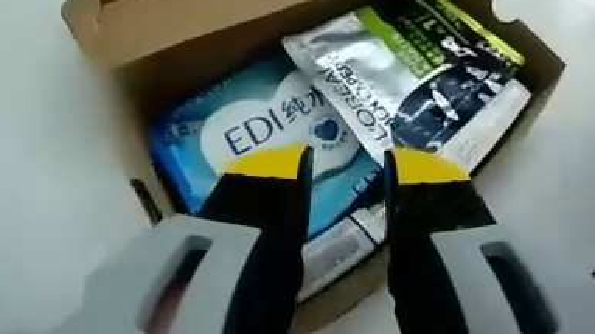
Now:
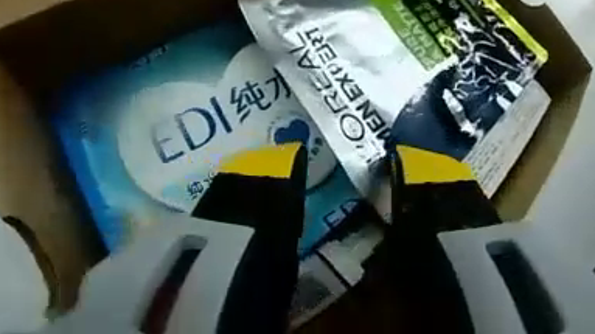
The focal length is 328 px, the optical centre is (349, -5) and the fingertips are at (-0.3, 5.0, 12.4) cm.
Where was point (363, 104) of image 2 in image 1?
[373, 103]
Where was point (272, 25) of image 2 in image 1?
[307, 56]
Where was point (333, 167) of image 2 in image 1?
[356, 149]
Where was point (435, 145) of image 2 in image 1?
[429, 130]
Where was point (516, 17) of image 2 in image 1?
[495, 33]
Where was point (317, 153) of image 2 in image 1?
[343, 141]
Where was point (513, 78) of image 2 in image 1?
[493, 79]
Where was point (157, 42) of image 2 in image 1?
[227, 73]
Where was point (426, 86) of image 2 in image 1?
[419, 89]
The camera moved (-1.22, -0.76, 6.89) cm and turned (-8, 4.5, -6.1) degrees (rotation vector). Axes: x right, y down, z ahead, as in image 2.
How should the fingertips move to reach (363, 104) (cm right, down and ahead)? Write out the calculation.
Same point in image 1: (373, 103)
Lens distortion: small
With the camera's turn undone = (373, 103) rotated by (8, -4.5, 6.1) degrees = (338, 55)
Disparity in y = 55 − 104 = -49 px
Pixels from centre = 55 − (-5) = 60 px
Depth = (focal length × move down − pixels from centre × move ahead) ÷ disparity = (328 × (-0.76) − 60 × 6.89) ÷ (-49) = (-249.28 − 413.4) ÷ (-49) = -662.68 ÷ (-49) = 13.5 cm
Right of the camera ≈ 0.6 cm
Down from the camera ≈ 4.7 cm
Offset = (right, down, depth) − fingertips = (0.6, 4.7, 13.5) − (-0.3, 5.0, 12.4) = (0.9, -0.3, 1.1) cm
Would closing now pinch that exact spot? maybe
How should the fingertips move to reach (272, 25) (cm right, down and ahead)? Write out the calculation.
Same point in image 1: (307, 56)
Lens distortion: small
With the camera's turn undone = (307, 56) rotated by (8, -4.5, 6.1) degrees = (277, 4)
Disparity in y = 4 − 25 = -21 px
Pixels from centre = 4 − (-5) = 9 px
Depth = (focal length × move down − pixels from centre × move ahead) ÷ disparity = (328 × (-0.76) − 9 × 6.89) ÷ (-21) = (-249.28 − 62.01) ÷ (-21) = -311.29 ÷ (-21) = 14.8 cm
Right of the camera = (x − centre x) × depth ÷ focal length = (272 − 349) × 14.8 ÷ 328 = -3.5 cm
Down from the camera = (y − centre y) × depth ÷ focal length = (25 − (-5)) × 14.8 ÷ 328 = 1.4 cm
Offset = (right, down, depth) − fingertips = (-3.5, 1.4, 14.8) − (-0.3, 5.0, 12.4) = (-3.2, -3.6, 2.4) cm
Would closing now pinch that exact spot? no
